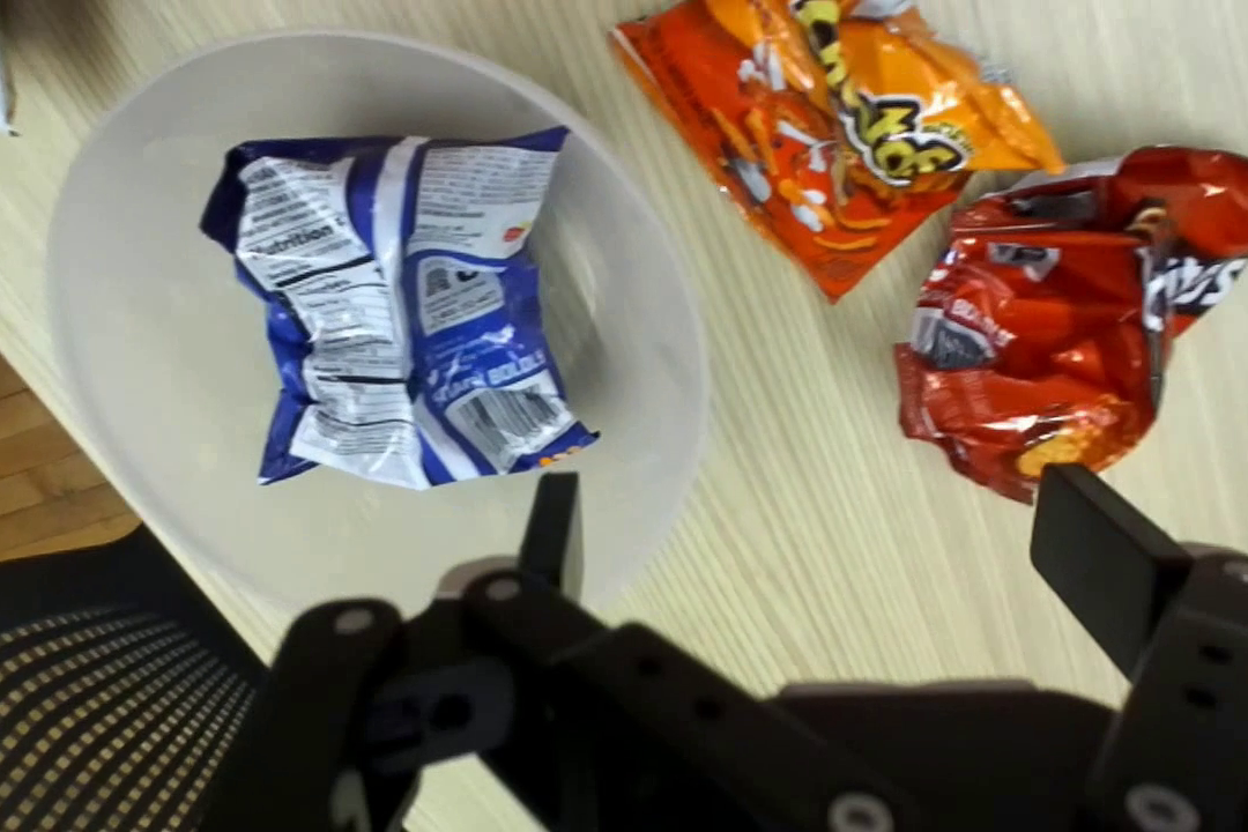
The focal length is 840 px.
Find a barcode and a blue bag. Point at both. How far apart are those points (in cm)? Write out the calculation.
Barcode: pixel (506, 417), depth ≈ 30.8 cm
Blue bag: pixel (399, 313), depth ≈ 26.7 cm
Gap across the image ≈ 4.3 cm
Depth gap = 30.8 - 26.7 = 4.1 cm
Total distance = √(gap across the image² + depth gap²) = √(4.3² + 4.1²) = 5.9 cm
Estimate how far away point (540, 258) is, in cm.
32.0
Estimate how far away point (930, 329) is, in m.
0.282
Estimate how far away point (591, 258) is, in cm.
31.7
